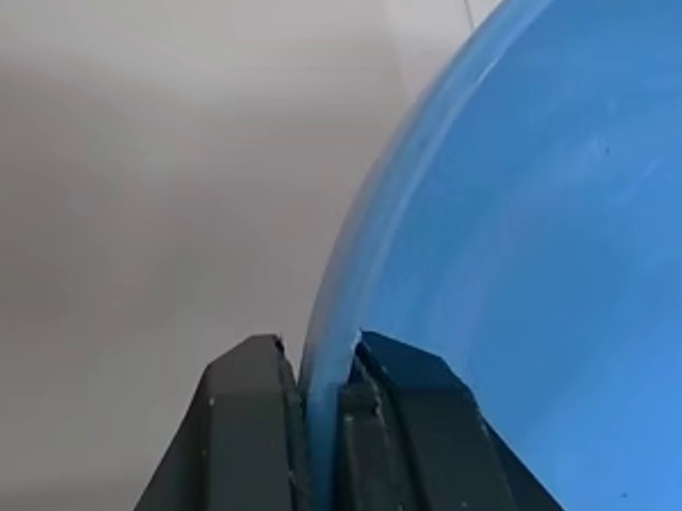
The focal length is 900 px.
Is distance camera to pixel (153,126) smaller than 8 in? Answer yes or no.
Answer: yes
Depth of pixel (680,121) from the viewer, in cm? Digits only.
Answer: 13
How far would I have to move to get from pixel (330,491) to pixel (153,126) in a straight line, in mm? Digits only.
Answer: 90
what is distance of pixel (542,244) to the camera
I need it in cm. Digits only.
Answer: 13
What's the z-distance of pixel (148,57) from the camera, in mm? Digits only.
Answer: 155
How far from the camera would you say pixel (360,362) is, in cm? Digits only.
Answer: 8
